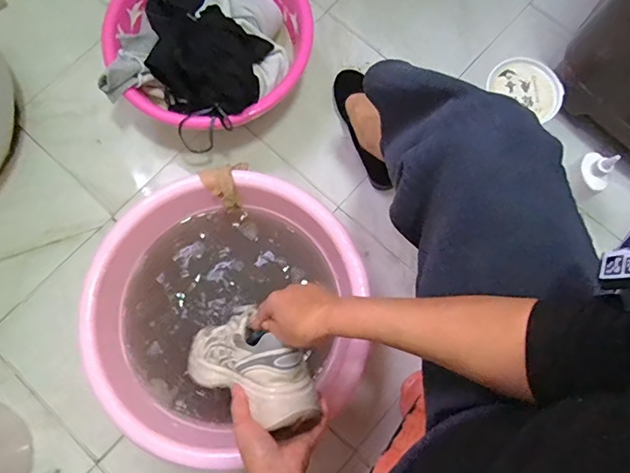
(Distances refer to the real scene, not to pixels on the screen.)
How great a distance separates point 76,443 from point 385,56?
898mm

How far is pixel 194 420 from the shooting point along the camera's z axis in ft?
2.32

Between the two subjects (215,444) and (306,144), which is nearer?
(215,444)

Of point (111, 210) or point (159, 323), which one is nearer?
point (159, 323)

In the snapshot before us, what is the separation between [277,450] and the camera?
0.51 metres

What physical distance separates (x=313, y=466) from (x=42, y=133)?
77.9cm

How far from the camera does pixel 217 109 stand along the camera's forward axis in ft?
2.45

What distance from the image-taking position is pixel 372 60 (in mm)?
933

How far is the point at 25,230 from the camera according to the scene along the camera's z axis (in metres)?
0.84

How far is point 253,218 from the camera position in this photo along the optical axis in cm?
78.7

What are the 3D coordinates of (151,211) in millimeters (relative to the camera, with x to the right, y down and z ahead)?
(-266, -41, 753)

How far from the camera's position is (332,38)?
3.122 feet

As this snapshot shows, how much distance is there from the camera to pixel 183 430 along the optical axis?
0.67 m

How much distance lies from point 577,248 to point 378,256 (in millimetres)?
441

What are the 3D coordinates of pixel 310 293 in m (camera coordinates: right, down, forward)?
(-0.006, 0.064, 0.528)

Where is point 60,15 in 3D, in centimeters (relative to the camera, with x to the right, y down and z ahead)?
(-52.6, -45.7, 94.5)

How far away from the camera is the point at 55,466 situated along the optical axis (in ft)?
2.44

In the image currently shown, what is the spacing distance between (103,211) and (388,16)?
0.70 m

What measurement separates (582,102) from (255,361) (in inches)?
29.42

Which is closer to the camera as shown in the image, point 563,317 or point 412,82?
point 563,317

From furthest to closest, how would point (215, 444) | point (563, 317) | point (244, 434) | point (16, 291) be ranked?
point (16, 291), point (215, 444), point (244, 434), point (563, 317)

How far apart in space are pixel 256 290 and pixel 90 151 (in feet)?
1.42

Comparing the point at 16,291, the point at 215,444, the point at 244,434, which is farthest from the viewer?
the point at 16,291
